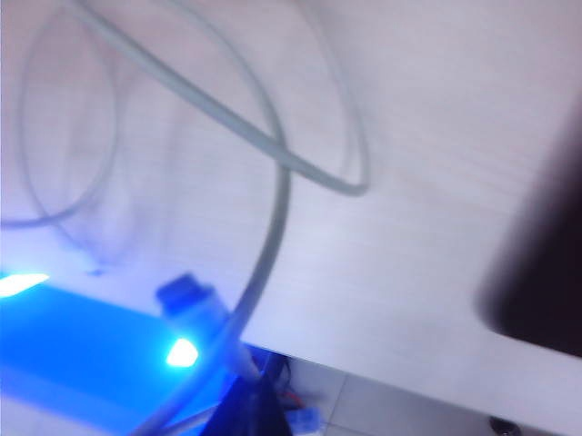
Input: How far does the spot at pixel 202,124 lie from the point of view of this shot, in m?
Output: Maybe 0.177 m.
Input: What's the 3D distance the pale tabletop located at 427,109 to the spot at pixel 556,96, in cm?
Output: Looks like 4.5 cm.
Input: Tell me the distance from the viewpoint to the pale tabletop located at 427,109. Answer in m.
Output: 0.159 m, roughly.
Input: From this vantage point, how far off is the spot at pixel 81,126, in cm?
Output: 18.7 cm.
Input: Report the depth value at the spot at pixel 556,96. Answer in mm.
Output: About 151 mm from the camera.
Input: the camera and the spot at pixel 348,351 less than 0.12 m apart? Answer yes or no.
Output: No.
